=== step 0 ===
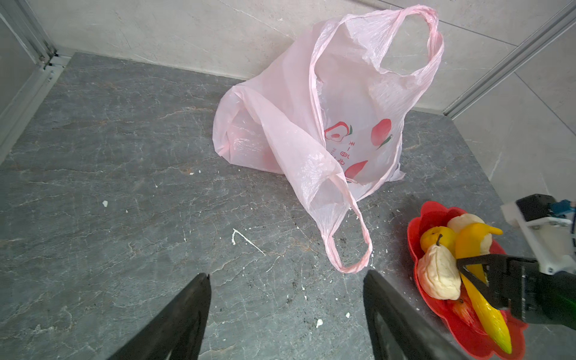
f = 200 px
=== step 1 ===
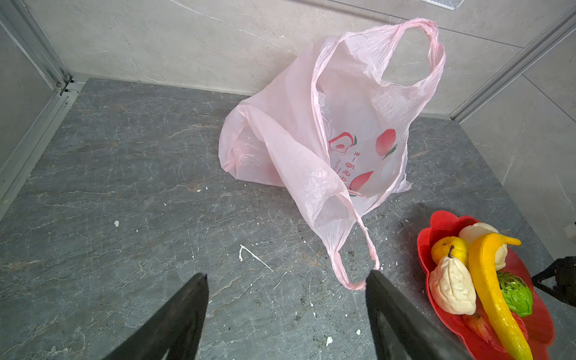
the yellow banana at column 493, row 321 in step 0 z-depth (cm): 30.0
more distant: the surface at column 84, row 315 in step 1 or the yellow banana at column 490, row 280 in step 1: yellow banana at column 490, row 280 in step 1
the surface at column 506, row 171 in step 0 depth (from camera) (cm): 63.0
